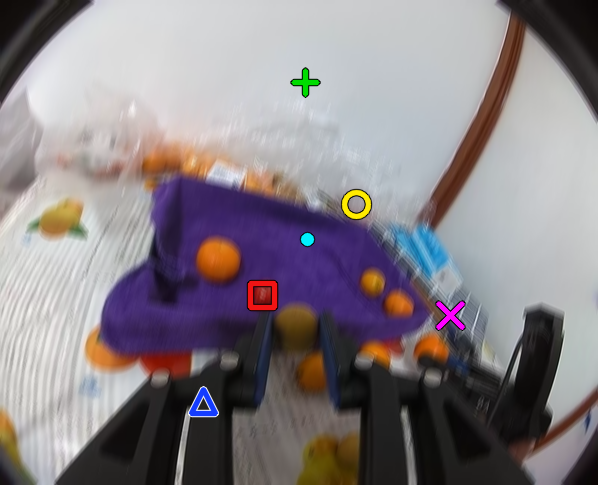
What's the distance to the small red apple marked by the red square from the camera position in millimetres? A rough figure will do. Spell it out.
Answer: one hundred ninety-three millimetres
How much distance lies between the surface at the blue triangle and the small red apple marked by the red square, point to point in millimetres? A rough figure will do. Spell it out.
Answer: one hundred thirty-nine millimetres
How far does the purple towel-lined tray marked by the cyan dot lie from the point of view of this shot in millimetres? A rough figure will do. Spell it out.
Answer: three hundred thirty-five millimetres
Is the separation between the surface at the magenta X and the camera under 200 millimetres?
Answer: no
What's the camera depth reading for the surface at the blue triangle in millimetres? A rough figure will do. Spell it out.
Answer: fifty-four millimetres
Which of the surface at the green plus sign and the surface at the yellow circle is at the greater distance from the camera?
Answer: the surface at the yellow circle
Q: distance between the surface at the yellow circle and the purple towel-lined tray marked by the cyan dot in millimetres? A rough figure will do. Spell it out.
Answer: two hundred nineteen millimetres
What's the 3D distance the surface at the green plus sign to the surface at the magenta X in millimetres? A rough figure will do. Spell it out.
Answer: five hundred millimetres
